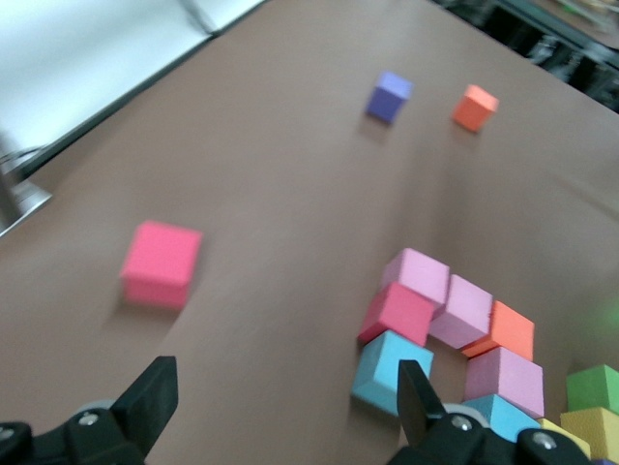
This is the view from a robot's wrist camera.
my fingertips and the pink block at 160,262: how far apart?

0.249 metres

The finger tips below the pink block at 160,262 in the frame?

Yes

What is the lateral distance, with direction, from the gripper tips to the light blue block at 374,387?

Right 0.075 metres

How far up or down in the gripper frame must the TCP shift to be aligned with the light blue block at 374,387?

Down 0.114 metres

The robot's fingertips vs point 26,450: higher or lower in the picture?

Higher

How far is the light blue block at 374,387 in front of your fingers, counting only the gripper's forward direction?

0.217 metres

